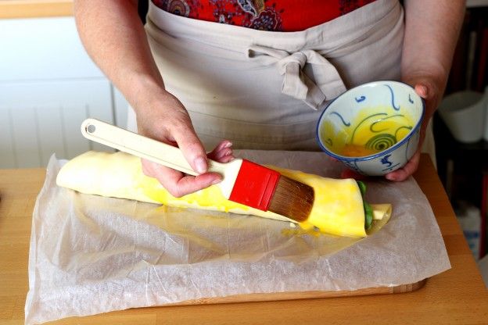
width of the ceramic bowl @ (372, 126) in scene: 11.4 centimetres.
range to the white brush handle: 94.5 centimetres.
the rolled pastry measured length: 33.1 centimetres.
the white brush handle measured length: 14.6 centimetres.
